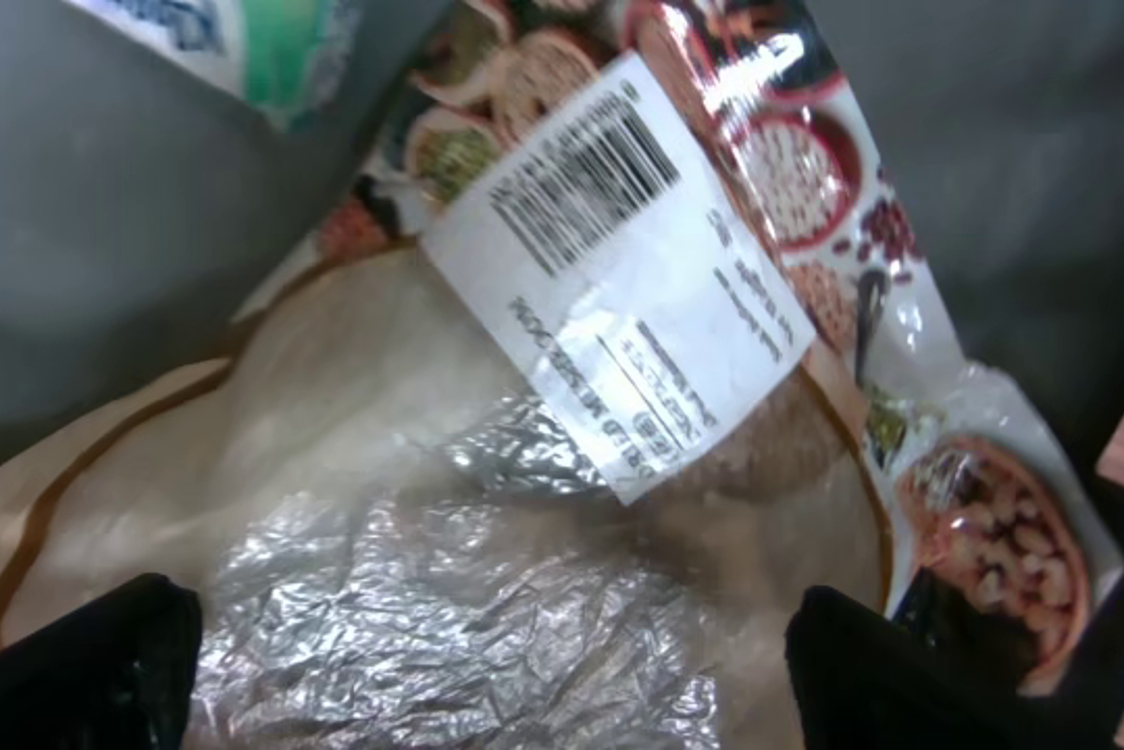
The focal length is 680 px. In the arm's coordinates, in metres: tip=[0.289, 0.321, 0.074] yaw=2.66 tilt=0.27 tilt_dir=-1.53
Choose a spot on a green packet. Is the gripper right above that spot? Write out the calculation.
Green packet: at (259, 69)
Where the gripper would land: (486, 588)
Error right in the picture ≈ -0.047 m
Error up in the picture ≈ 0.081 m
Picture right, in the arm's axes = (cos(yaw), sin(yaw)) = (cos(2.66), sin(2.66)) = (-0.886, 0.463)
Picture up, in the arm's axes = (-sin(yaw), cos(yaw)) = (-0.463, -0.886)
Move = error right × picture right + error up × picture up = -0.047 × (-0.886, 0.463) + 0.081 × (-0.463, -0.886) = (0.004, -0.094) m
New position = tip + move = (0.289, 0.321) + (0.004, -0.094) = (0.293, 0.227) m
Length of the move = √(0.004² + (-0.094)²) = 0.094 m
Lined up (within 0.02 m)? 0.094 ≥ 0.02, so no
